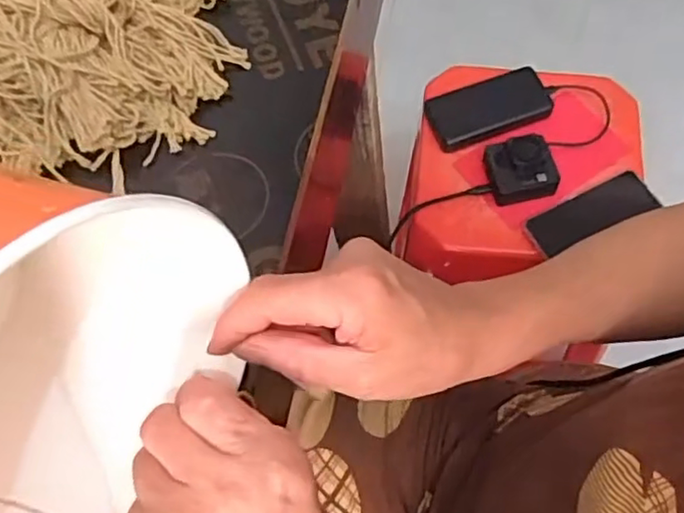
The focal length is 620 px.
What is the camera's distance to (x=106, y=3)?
395 millimetres

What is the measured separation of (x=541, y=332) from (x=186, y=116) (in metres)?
0.25

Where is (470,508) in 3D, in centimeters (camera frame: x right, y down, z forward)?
(9.2, 17.9, 42.6)

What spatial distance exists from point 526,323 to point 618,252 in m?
0.09

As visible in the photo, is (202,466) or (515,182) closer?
(202,466)

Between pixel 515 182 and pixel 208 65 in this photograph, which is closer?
pixel 208 65

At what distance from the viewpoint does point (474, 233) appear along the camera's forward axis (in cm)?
74.4

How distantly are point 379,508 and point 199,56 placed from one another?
391mm

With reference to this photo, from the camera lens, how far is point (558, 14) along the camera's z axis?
6.003ft

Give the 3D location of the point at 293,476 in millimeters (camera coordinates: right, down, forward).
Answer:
(-18, 87, 249)

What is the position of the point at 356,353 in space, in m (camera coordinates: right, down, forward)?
(0.007, 0.044, 0.279)

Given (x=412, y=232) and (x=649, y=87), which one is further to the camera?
(x=649, y=87)

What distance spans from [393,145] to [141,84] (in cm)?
128.2

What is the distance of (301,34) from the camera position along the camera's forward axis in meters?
0.43

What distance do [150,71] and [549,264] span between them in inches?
10.30

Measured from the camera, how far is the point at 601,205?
72.6 cm

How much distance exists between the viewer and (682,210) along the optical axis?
0.36 metres

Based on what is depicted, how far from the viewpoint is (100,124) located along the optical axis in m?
0.38

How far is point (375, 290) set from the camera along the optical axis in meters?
0.27

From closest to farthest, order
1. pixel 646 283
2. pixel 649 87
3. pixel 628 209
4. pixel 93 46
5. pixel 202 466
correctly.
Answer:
pixel 202 466, pixel 646 283, pixel 93 46, pixel 628 209, pixel 649 87

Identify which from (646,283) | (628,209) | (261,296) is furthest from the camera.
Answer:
(628,209)

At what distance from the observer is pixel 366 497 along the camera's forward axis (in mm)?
549

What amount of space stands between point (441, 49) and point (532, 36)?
303mm
